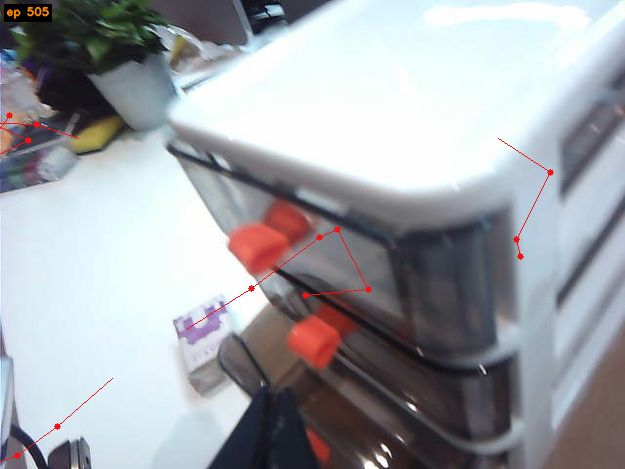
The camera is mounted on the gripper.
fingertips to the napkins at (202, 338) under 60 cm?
yes

